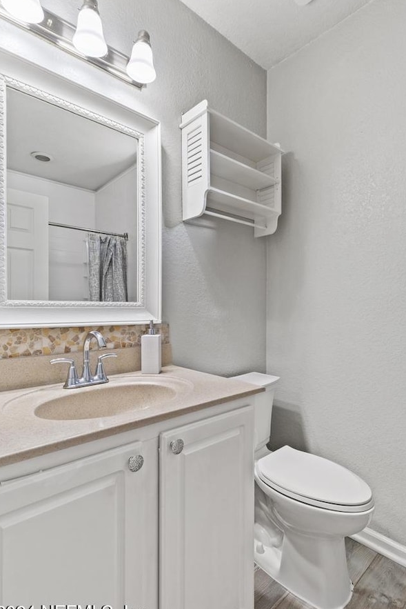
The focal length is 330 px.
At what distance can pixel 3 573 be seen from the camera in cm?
62

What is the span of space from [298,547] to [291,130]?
6.94 ft

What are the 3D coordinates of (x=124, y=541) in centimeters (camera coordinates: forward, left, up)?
(79, 19, -57)

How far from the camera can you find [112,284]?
136cm

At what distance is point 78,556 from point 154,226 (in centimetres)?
116

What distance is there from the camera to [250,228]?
199cm

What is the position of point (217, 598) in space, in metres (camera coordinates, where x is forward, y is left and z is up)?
(1.00, -0.04, -0.90)

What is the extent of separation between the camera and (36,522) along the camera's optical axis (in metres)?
0.66

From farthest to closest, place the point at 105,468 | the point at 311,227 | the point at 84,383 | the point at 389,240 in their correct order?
the point at 311,227 → the point at 389,240 → the point at 84,383 → the point at 105,468

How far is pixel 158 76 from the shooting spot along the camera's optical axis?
5.01 feet

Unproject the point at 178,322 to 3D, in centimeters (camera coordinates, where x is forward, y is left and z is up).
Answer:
(159, 12, -9)

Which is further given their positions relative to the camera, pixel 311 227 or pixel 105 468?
pixel 311 227

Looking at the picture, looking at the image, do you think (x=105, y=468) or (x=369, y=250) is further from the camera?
(x=369, y=250)

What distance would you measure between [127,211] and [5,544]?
3.81ft

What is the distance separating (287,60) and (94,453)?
229 cm

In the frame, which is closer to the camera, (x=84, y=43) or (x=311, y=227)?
(x=84, y=43)

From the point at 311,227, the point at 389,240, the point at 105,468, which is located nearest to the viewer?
the point at 105,468

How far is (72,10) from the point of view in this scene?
4.14 ft

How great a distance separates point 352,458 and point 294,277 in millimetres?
1003

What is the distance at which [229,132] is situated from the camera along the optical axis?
66.9 inches

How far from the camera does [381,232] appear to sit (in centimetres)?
159

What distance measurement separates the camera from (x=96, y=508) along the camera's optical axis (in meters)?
0.74

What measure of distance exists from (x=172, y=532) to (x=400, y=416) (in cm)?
119
